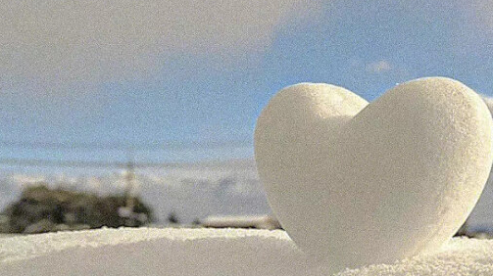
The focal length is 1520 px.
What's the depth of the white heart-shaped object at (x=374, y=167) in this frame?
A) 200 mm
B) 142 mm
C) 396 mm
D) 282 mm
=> C)
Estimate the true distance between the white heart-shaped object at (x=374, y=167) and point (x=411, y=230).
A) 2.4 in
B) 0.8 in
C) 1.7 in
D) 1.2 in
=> B)
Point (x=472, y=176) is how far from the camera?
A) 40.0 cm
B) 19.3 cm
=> A)
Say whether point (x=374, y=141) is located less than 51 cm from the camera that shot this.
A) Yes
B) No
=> A)
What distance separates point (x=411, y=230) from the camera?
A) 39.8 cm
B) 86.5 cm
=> A)
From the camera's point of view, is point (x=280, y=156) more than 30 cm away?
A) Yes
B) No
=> A)
